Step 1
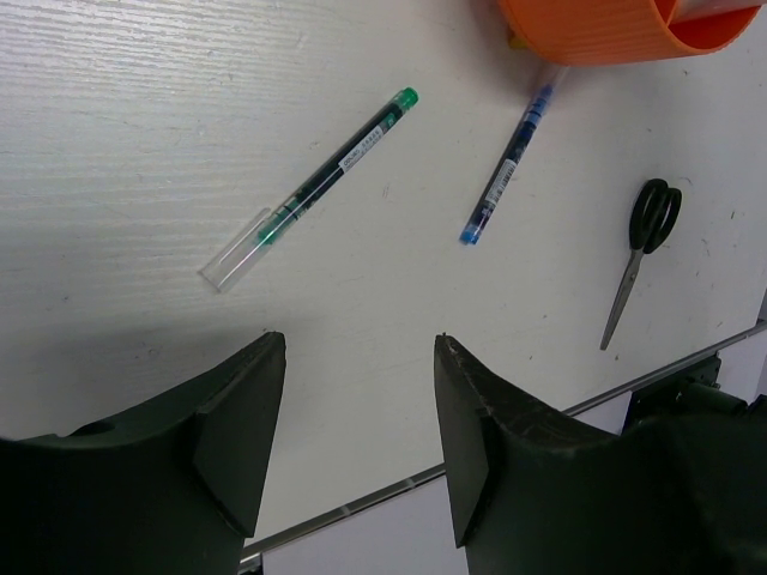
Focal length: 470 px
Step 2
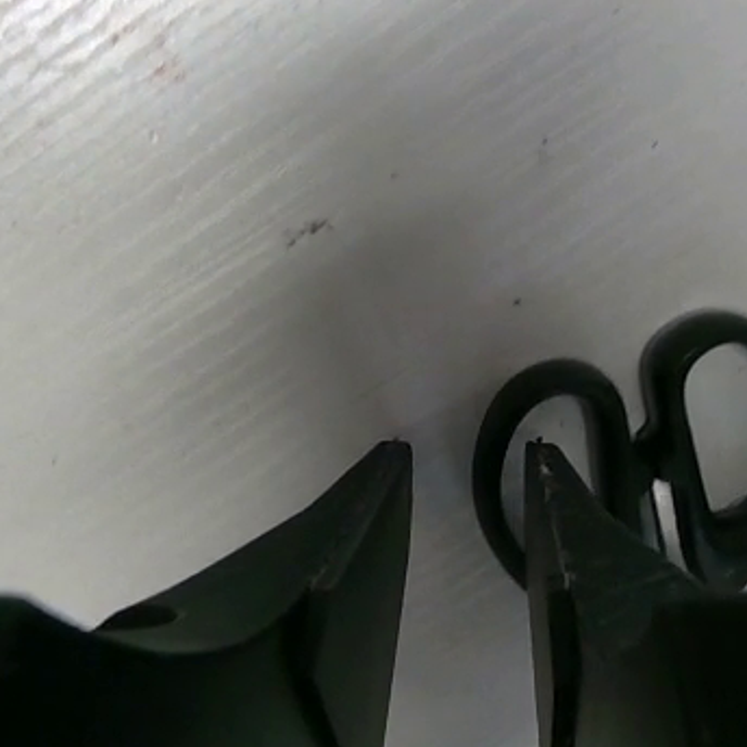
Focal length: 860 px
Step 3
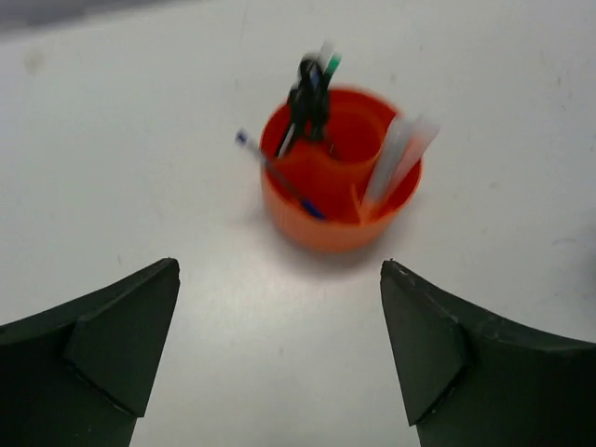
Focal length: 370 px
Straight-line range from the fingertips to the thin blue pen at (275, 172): 19 centimetres.
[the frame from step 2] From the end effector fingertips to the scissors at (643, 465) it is 3 centimetres.
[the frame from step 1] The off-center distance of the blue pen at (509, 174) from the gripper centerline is 9 centimetres right.
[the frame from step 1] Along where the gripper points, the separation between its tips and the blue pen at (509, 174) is 16 centimetres.
